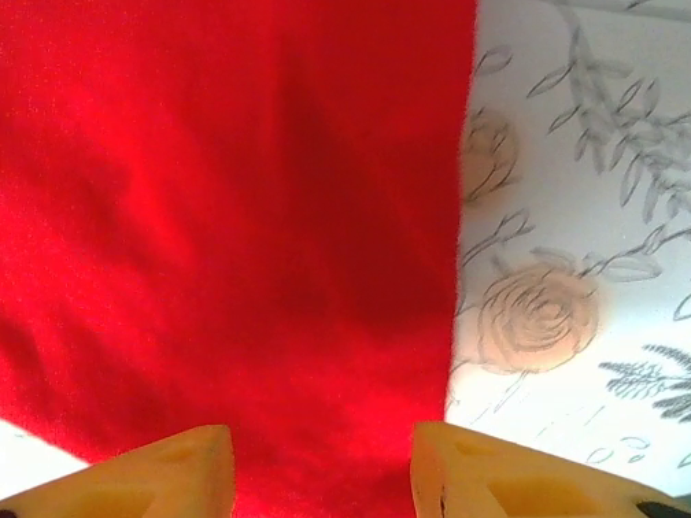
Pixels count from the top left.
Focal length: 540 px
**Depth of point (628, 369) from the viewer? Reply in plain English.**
Its depth is about 127 millimetres.

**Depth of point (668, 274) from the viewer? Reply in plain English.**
Its depth is about 120 millimetres.

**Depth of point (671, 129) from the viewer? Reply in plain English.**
Its depth is about 111 millimetres.

